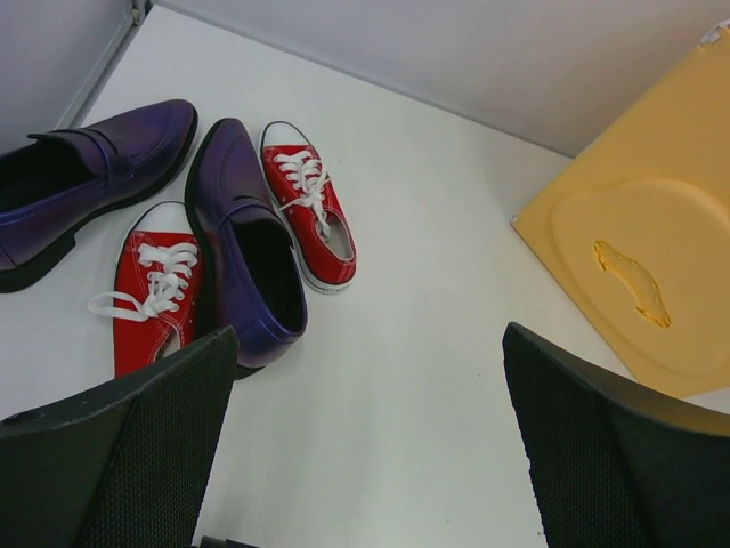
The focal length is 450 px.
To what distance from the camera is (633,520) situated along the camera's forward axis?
0.075m

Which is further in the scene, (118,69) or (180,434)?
(118,69)

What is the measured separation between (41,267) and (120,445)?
1.478ft

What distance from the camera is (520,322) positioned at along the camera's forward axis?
64.0cm

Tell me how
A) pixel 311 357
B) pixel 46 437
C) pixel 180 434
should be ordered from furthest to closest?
pixel 311 357
pixel 180 434
pixel 46 437

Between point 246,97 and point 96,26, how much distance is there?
0.709 ft

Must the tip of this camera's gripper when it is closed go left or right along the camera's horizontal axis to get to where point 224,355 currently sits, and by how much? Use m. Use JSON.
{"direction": "left", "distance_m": 0.043}

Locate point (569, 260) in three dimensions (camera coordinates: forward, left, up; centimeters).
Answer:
(66.4, -29.6, 2.2)

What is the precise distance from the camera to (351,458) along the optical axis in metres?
0.466

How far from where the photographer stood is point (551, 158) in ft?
2.856

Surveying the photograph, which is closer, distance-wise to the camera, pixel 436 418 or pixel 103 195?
pixel 103 195

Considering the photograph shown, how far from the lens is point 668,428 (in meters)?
0.064

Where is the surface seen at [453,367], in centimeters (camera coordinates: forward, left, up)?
(56.5, -10.3, -11.5)

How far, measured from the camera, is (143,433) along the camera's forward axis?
8.8 cm

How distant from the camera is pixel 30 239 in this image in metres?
0.398

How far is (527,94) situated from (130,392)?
872 mm

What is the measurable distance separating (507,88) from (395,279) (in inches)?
17.94

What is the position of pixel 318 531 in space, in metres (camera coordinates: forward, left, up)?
(0.423, 0.050, -0.244)

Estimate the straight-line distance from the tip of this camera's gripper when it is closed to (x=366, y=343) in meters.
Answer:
0.393

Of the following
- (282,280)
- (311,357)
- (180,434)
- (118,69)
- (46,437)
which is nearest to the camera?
(46,437)

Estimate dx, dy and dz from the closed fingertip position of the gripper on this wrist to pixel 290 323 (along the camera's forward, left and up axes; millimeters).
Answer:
(261, 73, -25)

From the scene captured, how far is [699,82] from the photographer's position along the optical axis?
1.553 ft

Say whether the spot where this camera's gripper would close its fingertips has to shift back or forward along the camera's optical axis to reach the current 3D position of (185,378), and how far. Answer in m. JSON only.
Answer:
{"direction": "back", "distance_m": 0.041}

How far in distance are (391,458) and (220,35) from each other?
0.675 metres

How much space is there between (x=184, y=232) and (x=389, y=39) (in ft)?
1.631

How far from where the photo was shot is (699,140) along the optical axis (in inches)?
19.33

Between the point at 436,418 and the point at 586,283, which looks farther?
the point at 586,283
